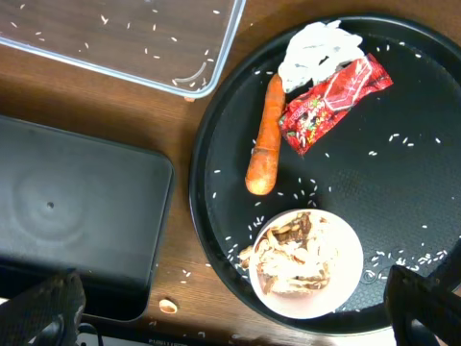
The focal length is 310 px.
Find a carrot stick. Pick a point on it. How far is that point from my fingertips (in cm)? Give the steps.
Where the fingertips would meet: pixel (233, 284), depth ≈ 9.5 cm
Carrot stick: pixel (263, 155), depth ≈ 32.5 cm
Ahead = object depth − fingertip depth = 32.5 − 9.5 = 23.0 cm
Right of the fingertips ≈ 2.8 cm
Down from the fingertips ≈ -5.3 cm
Distance = √(ahead² + right² + down²) = √(23.0² + 2.8² + (-5.3)²) = 23.8 cm
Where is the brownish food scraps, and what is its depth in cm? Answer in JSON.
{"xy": [289, 255], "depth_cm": 34.3}
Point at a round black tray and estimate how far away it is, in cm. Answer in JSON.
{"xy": [428, 192], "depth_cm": 36.8}
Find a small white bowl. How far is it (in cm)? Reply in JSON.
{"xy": [347, 240], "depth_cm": 33.2}
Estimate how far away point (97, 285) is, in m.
0.365
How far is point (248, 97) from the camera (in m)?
0.343
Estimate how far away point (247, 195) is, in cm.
35.8
